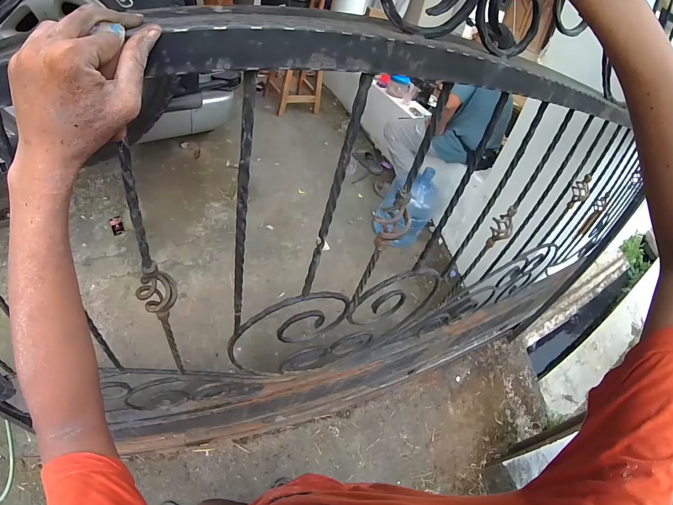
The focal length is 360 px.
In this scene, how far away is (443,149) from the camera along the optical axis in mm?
1750

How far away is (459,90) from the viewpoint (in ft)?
4.97

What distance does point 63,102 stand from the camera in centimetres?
13.5

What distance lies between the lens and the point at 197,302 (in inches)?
57.63

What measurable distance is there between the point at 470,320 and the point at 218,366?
1005 millimetres

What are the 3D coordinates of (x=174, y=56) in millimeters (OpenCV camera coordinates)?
(-108, -135, 198)

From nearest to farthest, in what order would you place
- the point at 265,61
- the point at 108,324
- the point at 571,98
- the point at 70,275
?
1. the point at 70,275
2. the point at 265,61
3. the point at 571,98
4. the point at 108,324

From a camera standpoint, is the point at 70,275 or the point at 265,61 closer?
the point at 70,275

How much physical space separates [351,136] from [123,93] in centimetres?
23.0

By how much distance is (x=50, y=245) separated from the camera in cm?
17.2

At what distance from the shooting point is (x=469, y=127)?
164.3 centimetres

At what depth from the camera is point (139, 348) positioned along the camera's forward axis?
128.5cm

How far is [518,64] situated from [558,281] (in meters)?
1.63

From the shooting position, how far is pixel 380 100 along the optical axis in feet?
7.86

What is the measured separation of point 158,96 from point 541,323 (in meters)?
2.44

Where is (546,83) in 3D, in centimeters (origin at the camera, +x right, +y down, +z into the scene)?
(29.3, -21.9, 37.8)

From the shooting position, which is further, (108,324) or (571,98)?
(108,324)

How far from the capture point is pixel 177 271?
1495 mm

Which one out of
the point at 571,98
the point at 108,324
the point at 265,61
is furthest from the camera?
the point at 108,324

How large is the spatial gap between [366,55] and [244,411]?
998mm

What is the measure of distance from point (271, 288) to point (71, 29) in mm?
1571

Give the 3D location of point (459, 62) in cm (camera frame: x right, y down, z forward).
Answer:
(12.9, -18.6, 30.3)
